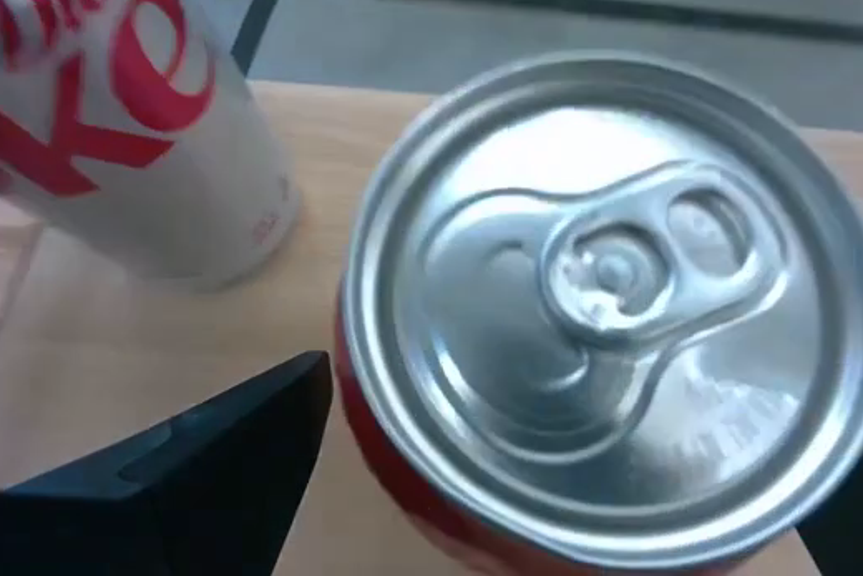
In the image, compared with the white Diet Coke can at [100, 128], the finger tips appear lower.
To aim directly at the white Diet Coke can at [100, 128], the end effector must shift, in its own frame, up.
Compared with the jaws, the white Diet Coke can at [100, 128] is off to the left.
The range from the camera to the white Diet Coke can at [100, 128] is 105 mm.
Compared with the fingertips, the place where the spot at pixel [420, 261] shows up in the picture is higher.
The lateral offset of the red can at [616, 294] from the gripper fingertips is 6 mm right.
